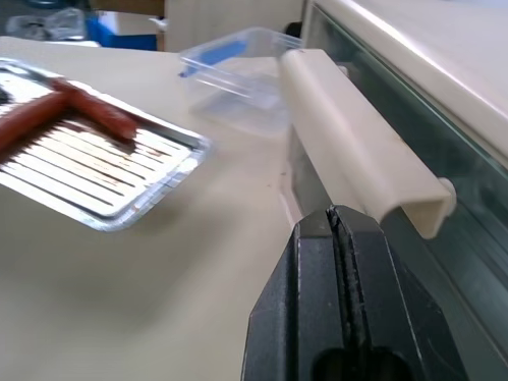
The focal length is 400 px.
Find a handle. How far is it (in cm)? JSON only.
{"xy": [355, 141], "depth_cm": 13.6}
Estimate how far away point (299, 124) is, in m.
0.177
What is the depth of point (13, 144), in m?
0.302
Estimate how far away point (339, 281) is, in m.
0.067
